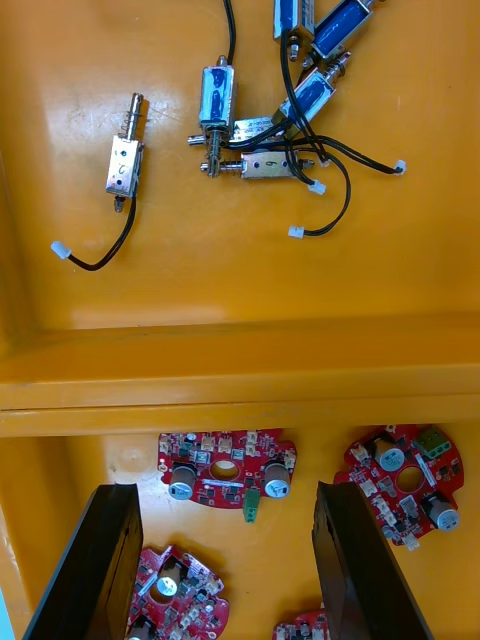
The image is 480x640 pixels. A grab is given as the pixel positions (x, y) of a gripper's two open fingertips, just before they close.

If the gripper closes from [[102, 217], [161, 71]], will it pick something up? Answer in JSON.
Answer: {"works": true}

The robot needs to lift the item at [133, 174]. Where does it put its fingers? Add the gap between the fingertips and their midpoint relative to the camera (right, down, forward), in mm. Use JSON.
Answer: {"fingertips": [[92, 176], [155, 204]], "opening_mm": 39, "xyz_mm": [-60, -68, 222]}

